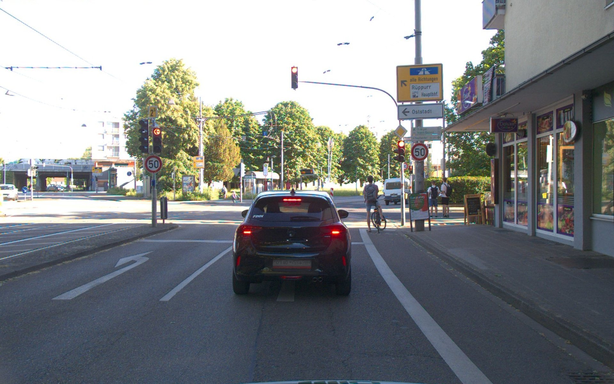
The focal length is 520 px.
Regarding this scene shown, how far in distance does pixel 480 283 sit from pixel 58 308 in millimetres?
6234

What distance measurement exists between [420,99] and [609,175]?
7.74 meters

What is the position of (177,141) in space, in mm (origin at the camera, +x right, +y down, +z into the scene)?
(-15278, -5092, 58879)

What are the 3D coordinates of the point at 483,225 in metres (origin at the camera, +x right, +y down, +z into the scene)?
(5.97, 1.21, 17.97)

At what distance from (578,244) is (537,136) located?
365 centimetres

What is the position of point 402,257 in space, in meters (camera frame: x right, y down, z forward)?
(1.96, 1.41, 11.24)

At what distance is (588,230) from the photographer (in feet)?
35.0

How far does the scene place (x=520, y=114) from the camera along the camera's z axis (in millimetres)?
14502

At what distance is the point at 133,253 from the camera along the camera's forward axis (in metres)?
11.6

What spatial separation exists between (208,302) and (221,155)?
56.6 metres

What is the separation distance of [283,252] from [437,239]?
795 centimetres

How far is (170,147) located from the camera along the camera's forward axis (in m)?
58.7

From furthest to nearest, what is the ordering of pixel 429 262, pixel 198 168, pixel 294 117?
1. pixel 294 117
2. pixel 198 168
3. pixel 429 262

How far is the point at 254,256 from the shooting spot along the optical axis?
702 cm

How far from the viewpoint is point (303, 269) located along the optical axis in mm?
6831

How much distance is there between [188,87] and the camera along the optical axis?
5979cm

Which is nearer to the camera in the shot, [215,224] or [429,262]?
[429,262]

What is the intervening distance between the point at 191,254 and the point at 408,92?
9.52 m

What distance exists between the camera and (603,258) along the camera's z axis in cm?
950

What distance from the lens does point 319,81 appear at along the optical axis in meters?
20.9

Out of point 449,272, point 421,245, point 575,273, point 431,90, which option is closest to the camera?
point 575,273

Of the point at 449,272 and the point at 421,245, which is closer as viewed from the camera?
the point at 449,272
